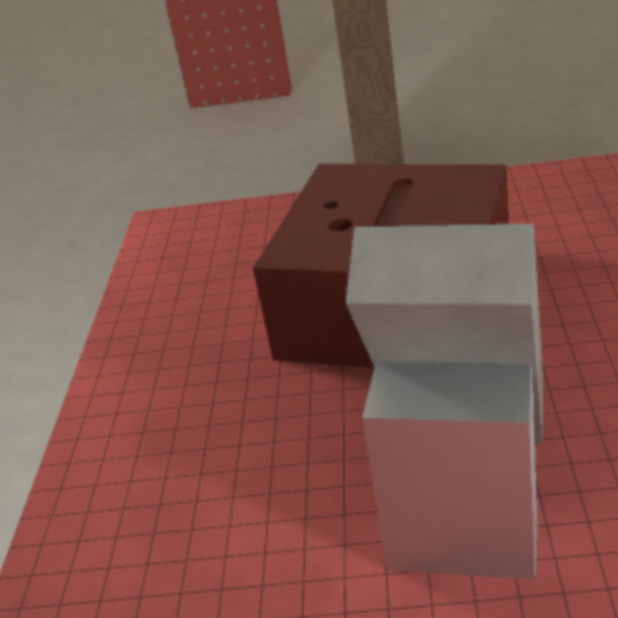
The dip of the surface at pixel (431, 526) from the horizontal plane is 90 deg.
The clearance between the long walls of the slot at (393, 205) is 0.016 metres.
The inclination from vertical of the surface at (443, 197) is 90 deg.
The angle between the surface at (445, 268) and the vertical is 62 deg.
